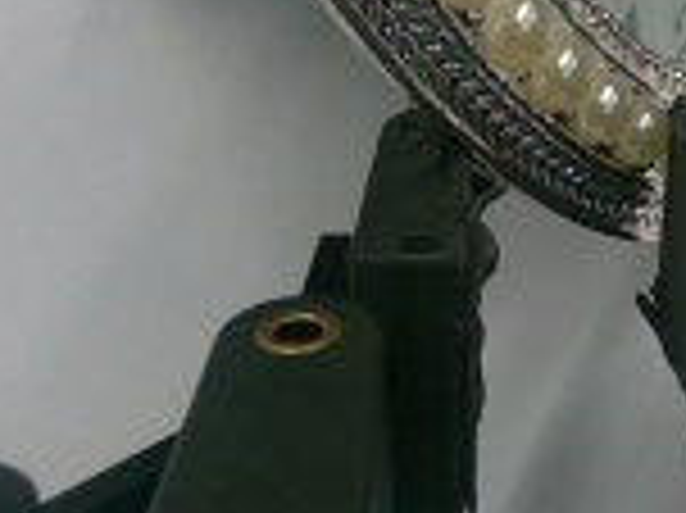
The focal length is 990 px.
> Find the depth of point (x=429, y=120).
9.0 cm
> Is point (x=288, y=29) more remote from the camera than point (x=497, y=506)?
yes
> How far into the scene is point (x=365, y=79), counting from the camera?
15.9 cm
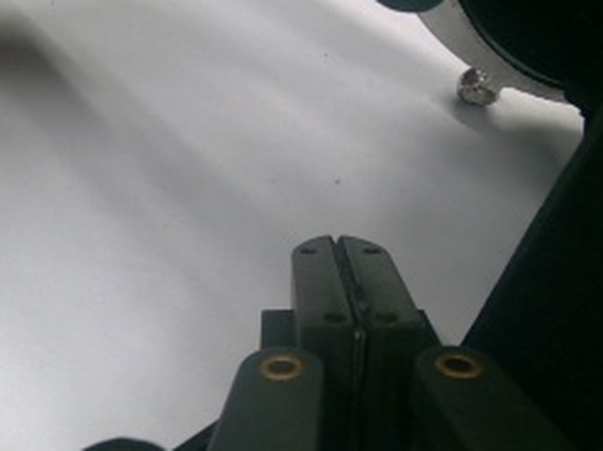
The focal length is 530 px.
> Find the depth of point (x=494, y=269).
12.7 cm
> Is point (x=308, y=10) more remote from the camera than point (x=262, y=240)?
yes
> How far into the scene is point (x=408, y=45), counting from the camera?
17.7 cm
